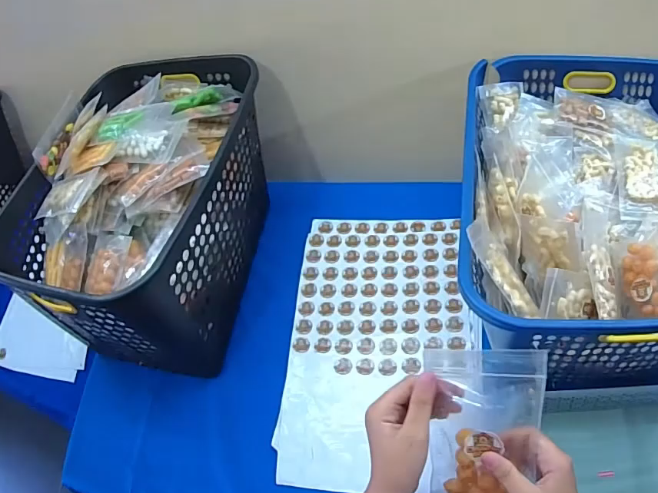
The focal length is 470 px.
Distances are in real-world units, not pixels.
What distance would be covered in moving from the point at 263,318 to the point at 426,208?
426 millimetres

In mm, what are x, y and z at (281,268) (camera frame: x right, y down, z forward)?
(-97, 45, 951)

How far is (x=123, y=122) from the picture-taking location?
80.4 centimetres

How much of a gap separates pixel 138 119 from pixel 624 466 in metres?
0.993

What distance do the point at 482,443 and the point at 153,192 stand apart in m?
0.638

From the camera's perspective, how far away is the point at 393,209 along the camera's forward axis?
1.027 m

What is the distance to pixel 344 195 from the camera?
3.568ft

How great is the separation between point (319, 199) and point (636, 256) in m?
0.712

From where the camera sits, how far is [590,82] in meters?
0.731

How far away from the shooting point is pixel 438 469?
37.9 cm

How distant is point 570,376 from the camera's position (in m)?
0.608

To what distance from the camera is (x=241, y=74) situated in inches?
34.79

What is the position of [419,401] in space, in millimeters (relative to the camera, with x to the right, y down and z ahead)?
(66, 128, 368)

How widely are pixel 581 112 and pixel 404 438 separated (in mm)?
616

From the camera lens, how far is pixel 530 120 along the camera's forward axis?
72.7 cm

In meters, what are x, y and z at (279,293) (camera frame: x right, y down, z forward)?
(-0.098, 0.090, 0.912)

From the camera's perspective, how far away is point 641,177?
0.603 m
